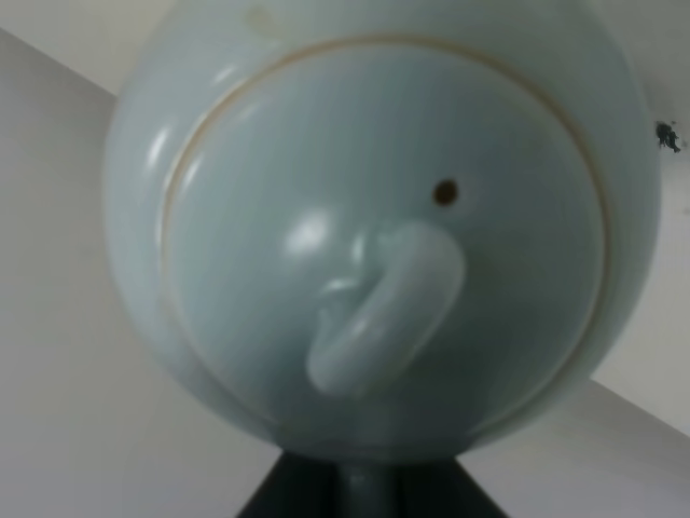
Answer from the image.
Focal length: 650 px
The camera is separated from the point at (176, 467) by thirty-nine centimetres.
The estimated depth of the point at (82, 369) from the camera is forty centimetres.
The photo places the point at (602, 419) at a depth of thirty-nine centimetres.
